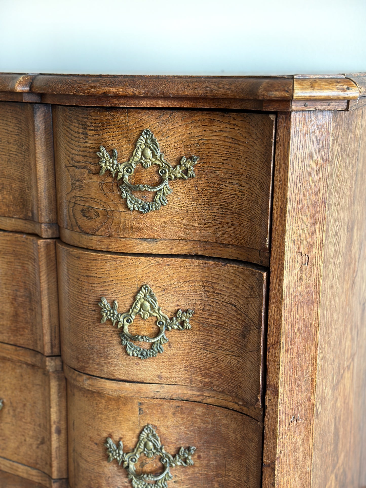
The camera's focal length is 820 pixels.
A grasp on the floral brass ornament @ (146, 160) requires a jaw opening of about 12.0 cm.
